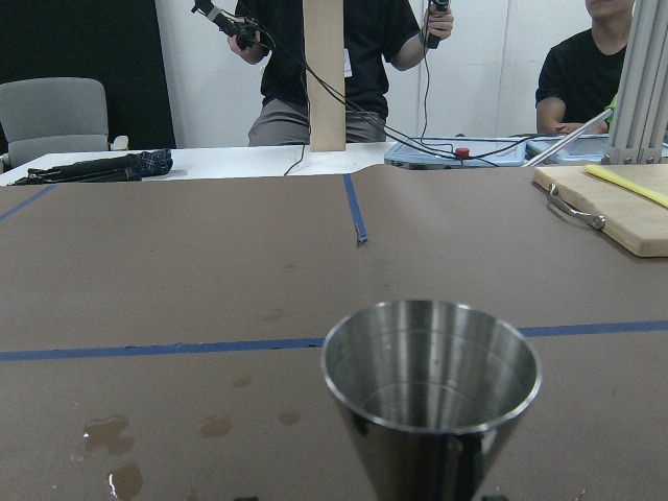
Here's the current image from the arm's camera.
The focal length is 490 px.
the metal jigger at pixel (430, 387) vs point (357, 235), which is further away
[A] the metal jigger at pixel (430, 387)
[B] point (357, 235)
[B] point (357, 235)
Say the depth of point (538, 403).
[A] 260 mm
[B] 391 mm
[A] 260 mm
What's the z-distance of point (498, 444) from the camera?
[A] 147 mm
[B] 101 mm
[B] 101 mm
